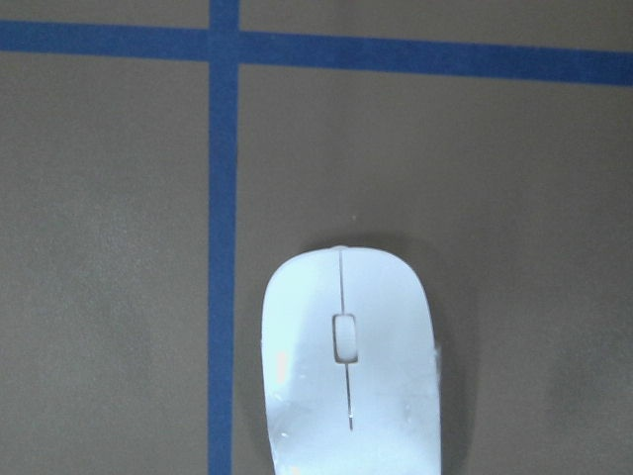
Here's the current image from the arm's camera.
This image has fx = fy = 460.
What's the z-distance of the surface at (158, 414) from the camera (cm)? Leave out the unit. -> 18.3
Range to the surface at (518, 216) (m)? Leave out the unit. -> 0.158
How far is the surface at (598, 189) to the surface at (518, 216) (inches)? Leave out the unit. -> 1.1
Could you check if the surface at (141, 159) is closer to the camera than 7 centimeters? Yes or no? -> No
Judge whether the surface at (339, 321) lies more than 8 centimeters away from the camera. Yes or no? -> Yes
